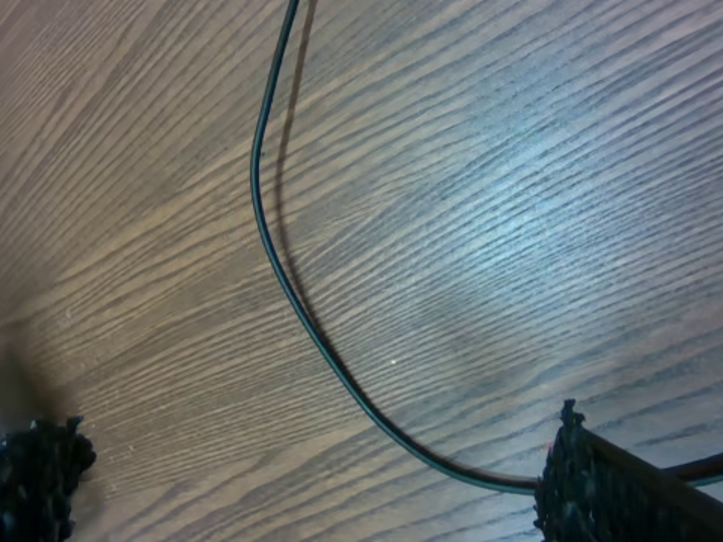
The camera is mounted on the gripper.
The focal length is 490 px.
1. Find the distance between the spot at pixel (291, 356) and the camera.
0.261 meters
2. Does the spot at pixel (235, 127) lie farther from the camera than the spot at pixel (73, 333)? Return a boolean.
false
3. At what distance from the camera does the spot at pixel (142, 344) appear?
0.304 meters
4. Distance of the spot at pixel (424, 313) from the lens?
0.232 meters
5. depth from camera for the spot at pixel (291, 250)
0.260 meters
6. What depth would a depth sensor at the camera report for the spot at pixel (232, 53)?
0.272 meters
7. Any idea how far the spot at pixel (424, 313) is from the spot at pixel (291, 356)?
0.077 meters
